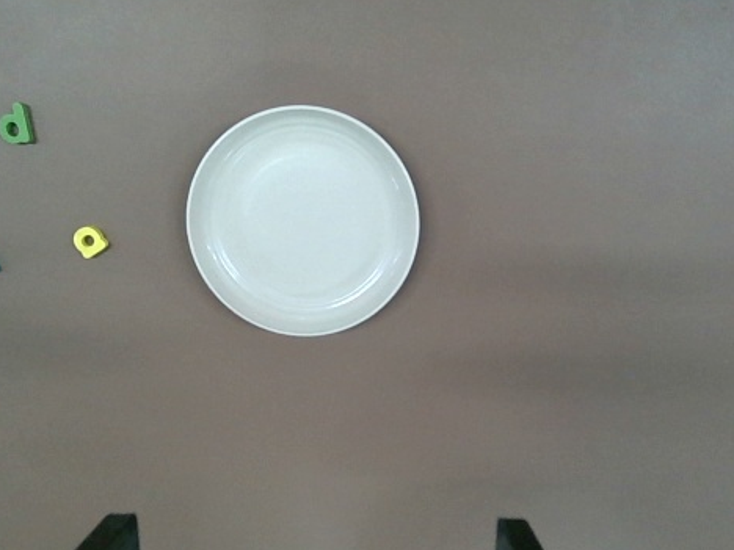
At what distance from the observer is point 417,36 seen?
509mm

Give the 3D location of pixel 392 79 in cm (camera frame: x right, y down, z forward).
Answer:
(2.2, -16.3, 51.7)

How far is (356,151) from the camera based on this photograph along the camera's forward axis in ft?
1.713

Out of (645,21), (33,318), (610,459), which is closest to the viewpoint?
(645,21)

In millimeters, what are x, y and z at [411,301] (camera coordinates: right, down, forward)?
(41, 25, 564)

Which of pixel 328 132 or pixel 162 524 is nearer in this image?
pixel 328 132

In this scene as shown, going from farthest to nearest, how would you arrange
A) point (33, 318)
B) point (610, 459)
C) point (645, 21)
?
1. point (610, 459)
2. point (33, 318)
3. point (645, 21)

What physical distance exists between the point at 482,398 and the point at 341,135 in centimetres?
28.3

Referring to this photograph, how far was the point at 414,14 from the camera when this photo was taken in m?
0.505

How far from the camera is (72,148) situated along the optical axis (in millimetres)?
526

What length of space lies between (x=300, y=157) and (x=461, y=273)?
0.583ft

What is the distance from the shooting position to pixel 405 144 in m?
0.530

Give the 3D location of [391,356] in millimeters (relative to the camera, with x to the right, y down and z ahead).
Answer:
(23, 78, 577)

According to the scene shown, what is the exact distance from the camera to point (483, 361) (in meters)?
0.580

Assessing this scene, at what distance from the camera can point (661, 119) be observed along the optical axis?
1.734 ft

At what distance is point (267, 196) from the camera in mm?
534

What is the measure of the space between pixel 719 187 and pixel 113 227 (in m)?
0.541

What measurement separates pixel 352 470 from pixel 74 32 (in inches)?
18.46

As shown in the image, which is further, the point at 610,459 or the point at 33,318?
the point at 610,459

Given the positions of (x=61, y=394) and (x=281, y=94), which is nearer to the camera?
(x=281, y=94)

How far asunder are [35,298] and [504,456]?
47.9cm

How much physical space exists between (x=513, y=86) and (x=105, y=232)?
1.240ft

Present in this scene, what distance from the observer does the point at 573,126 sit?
1.733 ft
